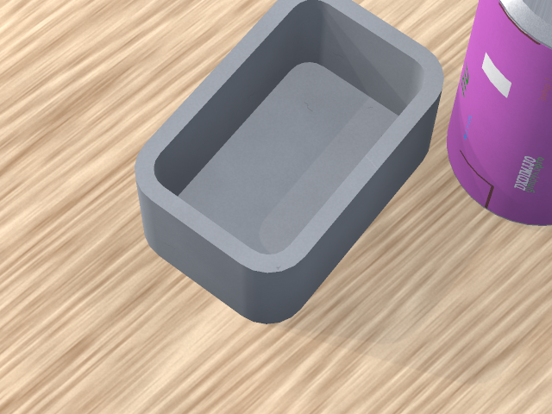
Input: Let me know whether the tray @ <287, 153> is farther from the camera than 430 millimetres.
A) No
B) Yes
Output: B)
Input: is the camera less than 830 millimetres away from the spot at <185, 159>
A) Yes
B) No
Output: A)
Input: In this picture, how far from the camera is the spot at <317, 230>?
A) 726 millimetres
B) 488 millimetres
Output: B)
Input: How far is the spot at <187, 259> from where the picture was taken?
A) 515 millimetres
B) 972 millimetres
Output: A)
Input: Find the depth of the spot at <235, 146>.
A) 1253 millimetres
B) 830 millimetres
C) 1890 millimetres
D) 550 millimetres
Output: D)
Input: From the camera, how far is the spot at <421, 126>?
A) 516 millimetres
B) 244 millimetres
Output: A)
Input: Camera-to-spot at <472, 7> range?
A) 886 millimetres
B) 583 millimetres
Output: B)
